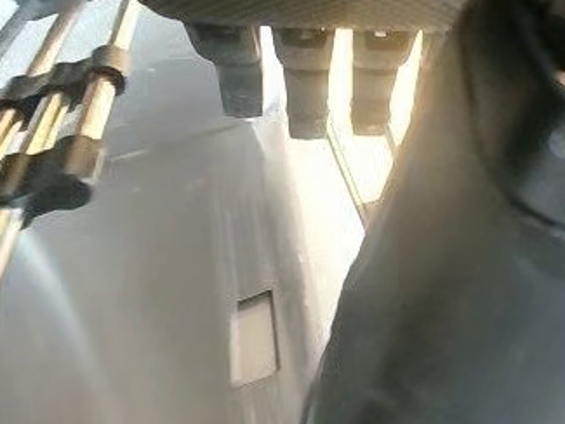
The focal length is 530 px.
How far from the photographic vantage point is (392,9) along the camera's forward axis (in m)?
0.066

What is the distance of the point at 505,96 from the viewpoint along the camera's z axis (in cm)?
4.7

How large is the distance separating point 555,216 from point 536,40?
0.017 m

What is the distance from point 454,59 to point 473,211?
0.016m

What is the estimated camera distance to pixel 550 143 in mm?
45

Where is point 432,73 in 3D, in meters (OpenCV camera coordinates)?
(0.016, -0.015, 0.055)

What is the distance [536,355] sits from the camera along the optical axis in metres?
0.058

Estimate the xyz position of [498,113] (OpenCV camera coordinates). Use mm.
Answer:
(20, -9, 48)

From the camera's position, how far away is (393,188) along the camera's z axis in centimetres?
6.3

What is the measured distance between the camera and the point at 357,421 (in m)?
0.075

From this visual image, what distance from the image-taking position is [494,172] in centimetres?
4.9

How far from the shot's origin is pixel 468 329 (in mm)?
59

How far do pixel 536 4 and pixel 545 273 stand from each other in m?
0.027

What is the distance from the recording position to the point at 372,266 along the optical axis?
69mm

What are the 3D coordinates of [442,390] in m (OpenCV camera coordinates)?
(0.020, 0.022, 0.065)
